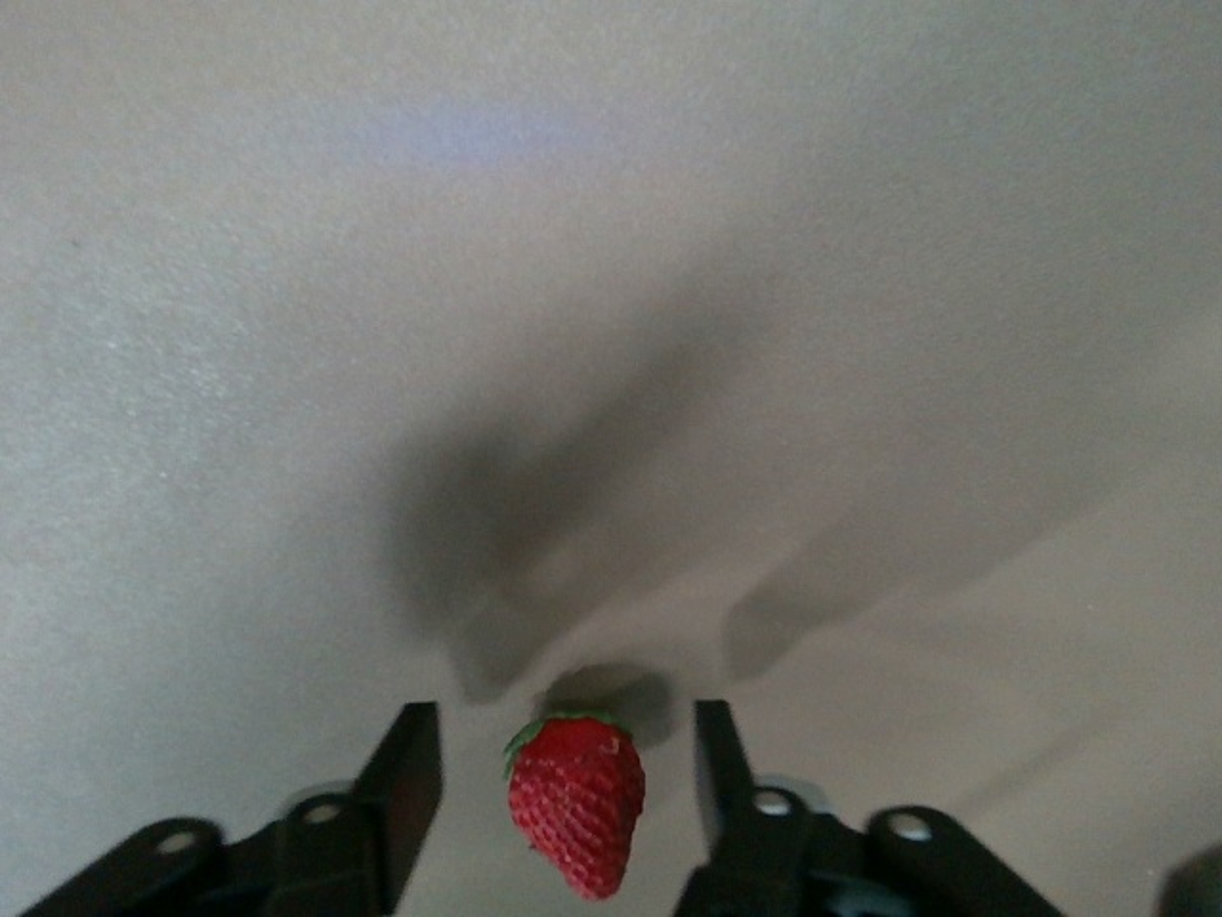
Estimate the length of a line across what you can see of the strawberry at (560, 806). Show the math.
Actual span ≈ 2.9 cm
Edge pixels: (510, 806), (642, 806)
Span in pixels = 642 - 510 = 132 px
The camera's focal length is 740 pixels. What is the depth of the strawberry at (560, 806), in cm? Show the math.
Depth = focal length · actual span / span in pixels = 740 · 2.9 / 132 = 16.3 cm
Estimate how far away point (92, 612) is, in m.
0.154
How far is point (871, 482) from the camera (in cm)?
15.7
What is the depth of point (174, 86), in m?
0.114
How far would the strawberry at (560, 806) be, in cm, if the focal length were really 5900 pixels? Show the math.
Depth = focal length · actual span / span in pixels = 5900 · 2.9 / 132 = 129.6 cm
